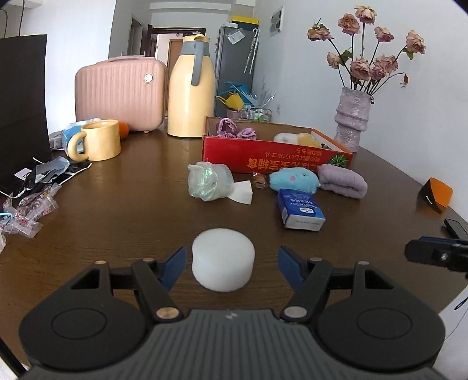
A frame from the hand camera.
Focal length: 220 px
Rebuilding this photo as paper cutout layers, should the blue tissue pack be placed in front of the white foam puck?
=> No.
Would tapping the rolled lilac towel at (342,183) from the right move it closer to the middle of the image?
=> Yes.
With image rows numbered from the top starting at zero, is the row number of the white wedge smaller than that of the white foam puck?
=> Yes.
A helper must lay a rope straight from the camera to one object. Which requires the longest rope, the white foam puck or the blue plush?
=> The blue plush.
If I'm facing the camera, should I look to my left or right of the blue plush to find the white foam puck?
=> Right.
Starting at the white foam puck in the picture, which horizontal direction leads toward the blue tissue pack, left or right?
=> Right.
